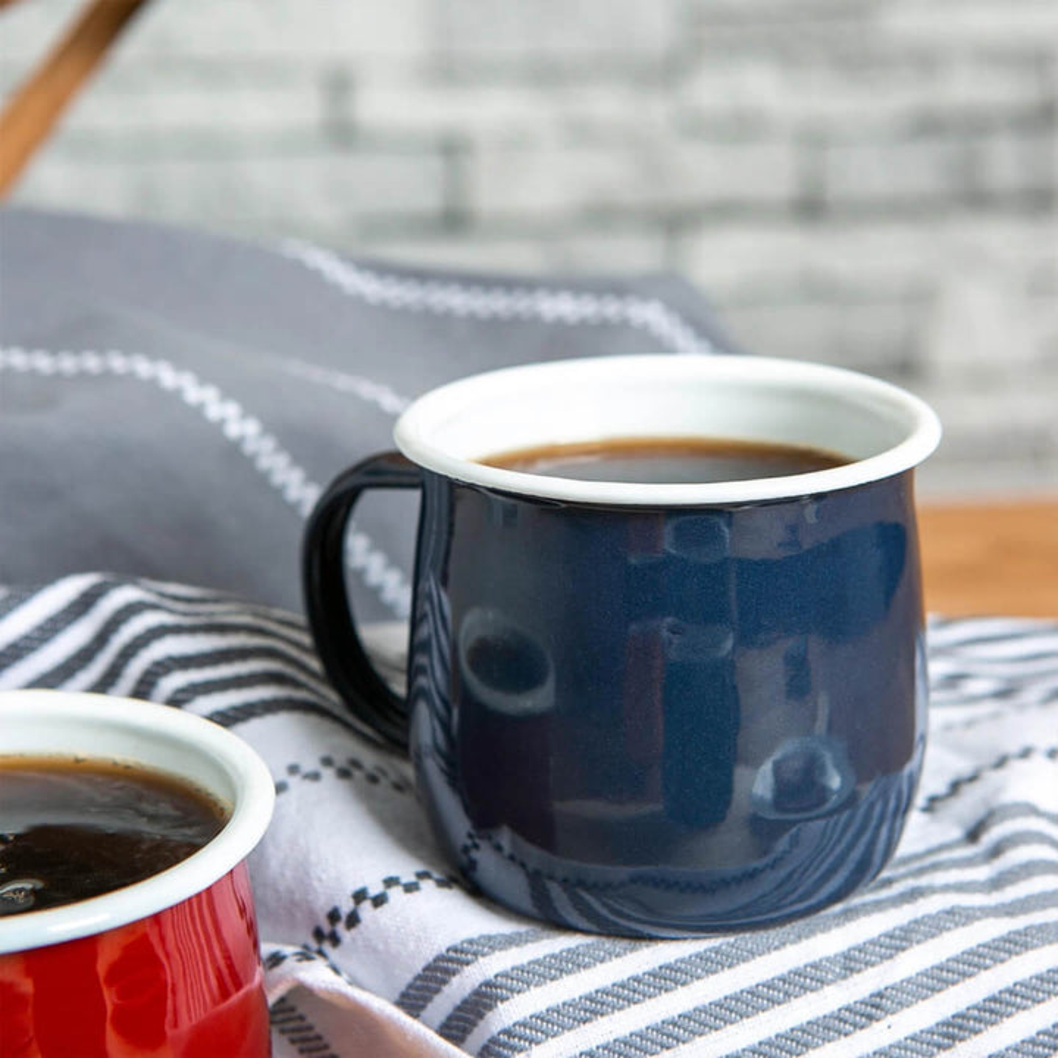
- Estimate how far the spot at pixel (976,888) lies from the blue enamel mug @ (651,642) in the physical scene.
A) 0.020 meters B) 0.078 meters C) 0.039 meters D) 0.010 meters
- B)
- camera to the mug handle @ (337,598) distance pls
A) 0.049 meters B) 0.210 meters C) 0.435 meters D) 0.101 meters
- C)
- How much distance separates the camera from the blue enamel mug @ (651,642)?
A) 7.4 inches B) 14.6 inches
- B)
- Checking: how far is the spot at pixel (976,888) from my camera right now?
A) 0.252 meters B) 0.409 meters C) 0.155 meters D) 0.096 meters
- B)
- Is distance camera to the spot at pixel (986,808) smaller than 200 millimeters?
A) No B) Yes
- A)
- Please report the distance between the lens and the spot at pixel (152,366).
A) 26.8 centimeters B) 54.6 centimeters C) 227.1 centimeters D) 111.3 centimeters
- B)
